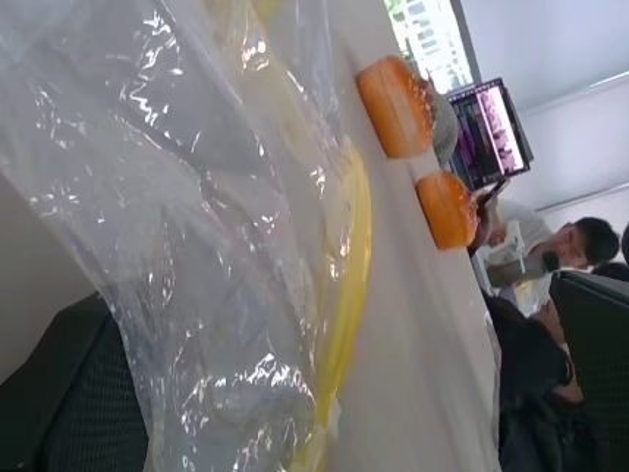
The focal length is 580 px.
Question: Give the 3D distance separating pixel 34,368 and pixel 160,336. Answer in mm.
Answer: approx 24 mm

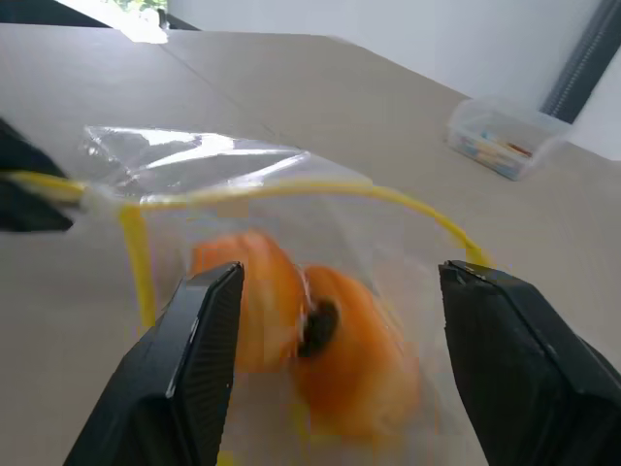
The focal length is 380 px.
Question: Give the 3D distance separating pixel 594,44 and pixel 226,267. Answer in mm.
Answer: approx 835 mm

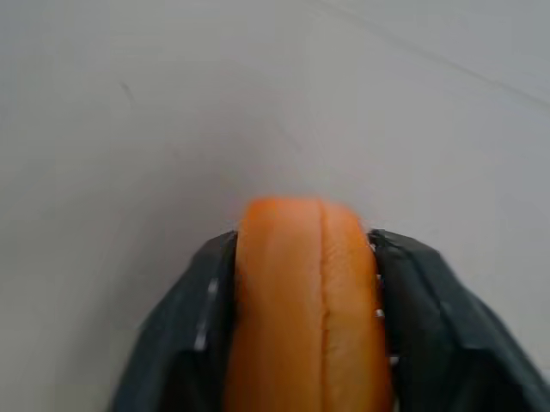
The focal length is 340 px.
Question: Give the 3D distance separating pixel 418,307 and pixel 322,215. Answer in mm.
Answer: approx 31 mm

